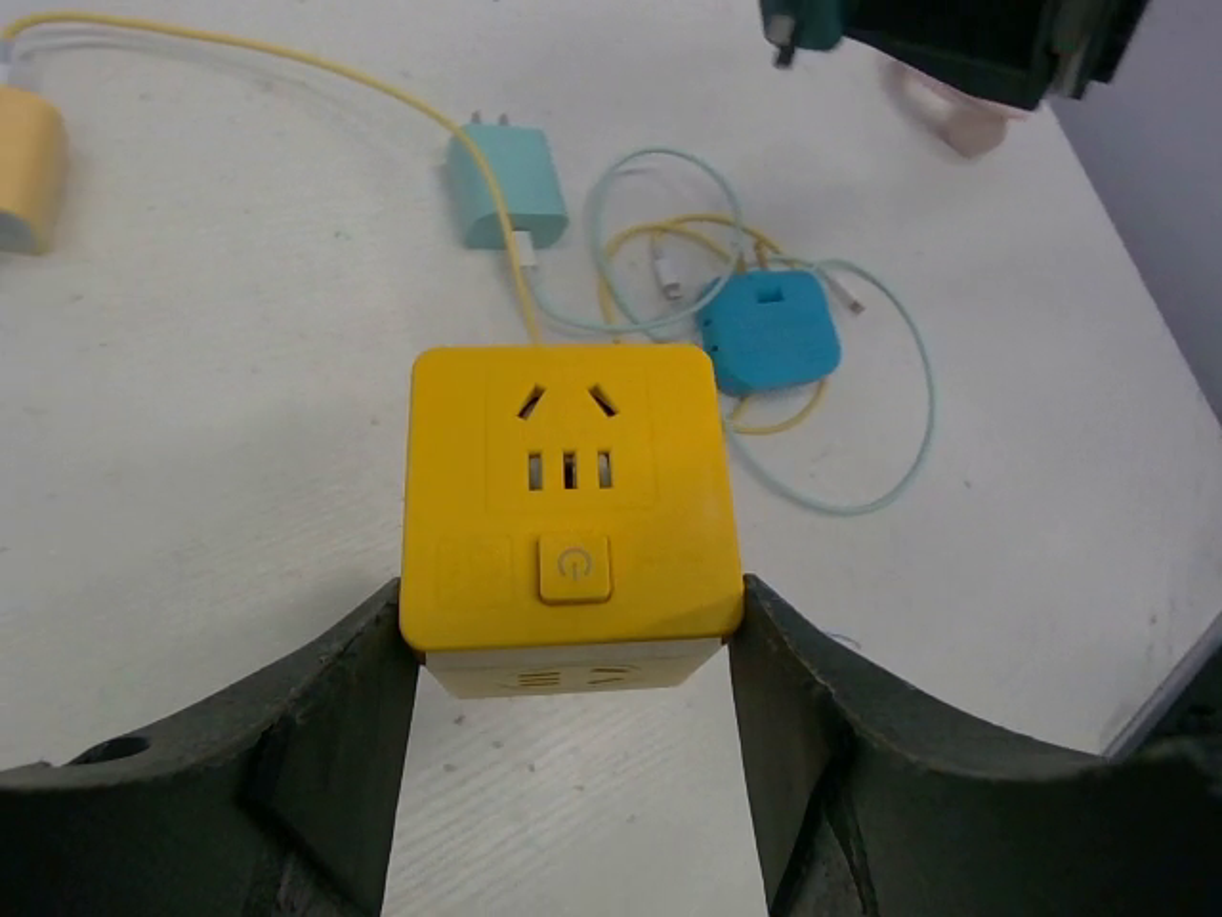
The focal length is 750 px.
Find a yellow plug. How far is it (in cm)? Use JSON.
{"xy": [569, 543], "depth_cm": 12.6}
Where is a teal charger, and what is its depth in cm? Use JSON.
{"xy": [516, 151], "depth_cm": 30.4}
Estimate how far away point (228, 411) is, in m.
0.252
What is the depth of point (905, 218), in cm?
46.1
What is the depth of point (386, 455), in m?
0.272
